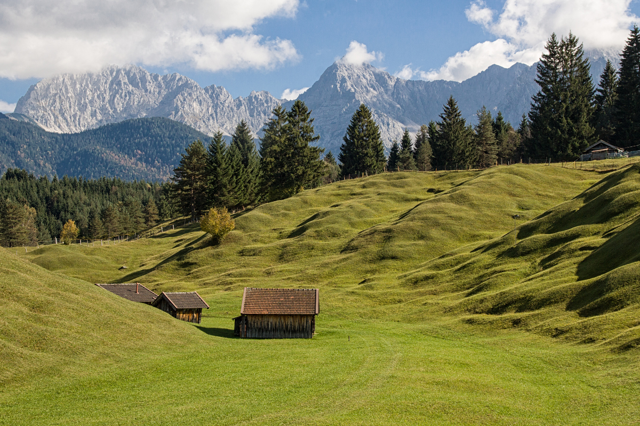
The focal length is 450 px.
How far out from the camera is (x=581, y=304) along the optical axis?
4059 cm

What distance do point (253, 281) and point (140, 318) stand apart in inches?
1342

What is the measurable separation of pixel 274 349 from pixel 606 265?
34093mm

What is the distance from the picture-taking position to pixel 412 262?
74.2 m

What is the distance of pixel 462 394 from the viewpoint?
85.3ft

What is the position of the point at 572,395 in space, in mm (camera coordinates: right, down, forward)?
(13953, 10114, 25109)

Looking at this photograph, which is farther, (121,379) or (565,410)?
(121,379)

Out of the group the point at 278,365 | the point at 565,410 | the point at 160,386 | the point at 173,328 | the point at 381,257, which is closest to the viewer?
the point at 565,410

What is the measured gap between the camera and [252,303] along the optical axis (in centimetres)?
5050

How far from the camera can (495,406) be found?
24.0 metres

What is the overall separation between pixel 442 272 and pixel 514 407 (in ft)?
135

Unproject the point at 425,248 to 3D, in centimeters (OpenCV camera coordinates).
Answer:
(1812, 616, 7762)

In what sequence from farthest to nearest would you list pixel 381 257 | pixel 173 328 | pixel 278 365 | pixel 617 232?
pixel 381 257 → pixel 617 232 → pixel 173 328 → pixel 278 365

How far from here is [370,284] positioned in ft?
220

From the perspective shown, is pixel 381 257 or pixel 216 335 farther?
pixel 381 257

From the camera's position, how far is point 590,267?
47156 millimetres

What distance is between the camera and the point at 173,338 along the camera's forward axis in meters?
40.5

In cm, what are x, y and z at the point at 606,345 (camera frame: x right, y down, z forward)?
(1973, 917, 3127)

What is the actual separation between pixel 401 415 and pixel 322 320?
113 feet

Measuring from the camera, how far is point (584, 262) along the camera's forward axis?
48969 millimetres

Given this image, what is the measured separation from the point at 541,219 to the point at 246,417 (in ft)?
203

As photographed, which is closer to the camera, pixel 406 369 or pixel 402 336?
pixel 406 369

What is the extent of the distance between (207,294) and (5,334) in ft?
143
